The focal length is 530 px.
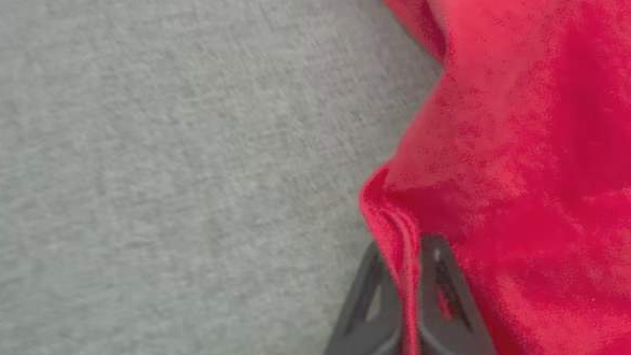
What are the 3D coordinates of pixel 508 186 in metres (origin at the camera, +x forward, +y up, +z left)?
(0.093, -0.001, -0.036)

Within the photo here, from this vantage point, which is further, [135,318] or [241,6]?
[241,6]

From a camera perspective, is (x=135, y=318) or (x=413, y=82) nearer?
(x=135, y=318)

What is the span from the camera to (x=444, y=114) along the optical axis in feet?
0.31

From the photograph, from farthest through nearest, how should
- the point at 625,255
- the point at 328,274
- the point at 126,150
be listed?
the point at 126,150, the point at 328,274, the point at 625,255

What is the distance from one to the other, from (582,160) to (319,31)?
7.8 cm

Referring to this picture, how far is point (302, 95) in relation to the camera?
0.13m

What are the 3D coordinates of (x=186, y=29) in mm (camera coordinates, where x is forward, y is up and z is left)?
(147, 38, 32)

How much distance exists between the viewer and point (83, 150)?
131mm

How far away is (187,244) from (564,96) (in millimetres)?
81

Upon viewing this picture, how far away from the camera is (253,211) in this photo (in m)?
0.12

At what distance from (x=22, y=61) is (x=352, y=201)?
0.09 metres

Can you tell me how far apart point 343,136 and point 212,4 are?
5.5 cm

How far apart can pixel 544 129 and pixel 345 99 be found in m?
0.05

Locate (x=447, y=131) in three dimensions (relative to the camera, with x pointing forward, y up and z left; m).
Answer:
(0.094, 0.009, -0.024)

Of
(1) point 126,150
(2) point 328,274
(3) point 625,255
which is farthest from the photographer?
(1) point 126,150

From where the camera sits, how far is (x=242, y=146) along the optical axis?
0.13 meters

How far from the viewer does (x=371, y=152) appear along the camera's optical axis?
0.401 ft

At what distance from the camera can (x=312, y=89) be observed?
0.13 meters

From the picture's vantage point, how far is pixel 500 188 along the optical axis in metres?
0.09

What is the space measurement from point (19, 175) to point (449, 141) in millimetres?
95

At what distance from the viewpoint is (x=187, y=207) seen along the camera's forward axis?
12.1 centimetres

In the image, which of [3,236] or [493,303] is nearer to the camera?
[493,303]
